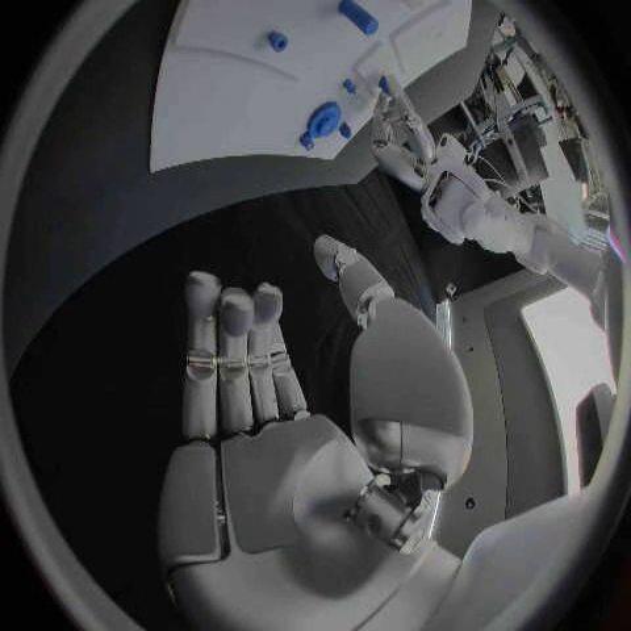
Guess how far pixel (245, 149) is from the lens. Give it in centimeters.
It's 19.4 centimeters away.

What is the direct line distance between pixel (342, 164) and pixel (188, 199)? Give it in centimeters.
43.5 centimeters

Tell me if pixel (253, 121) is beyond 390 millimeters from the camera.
nope

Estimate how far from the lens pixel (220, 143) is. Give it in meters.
Somewhere near 0.158 meters.

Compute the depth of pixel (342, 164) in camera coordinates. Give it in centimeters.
About 45.6 centimeters.

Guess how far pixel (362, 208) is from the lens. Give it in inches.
Estimated at 57.5 inches.

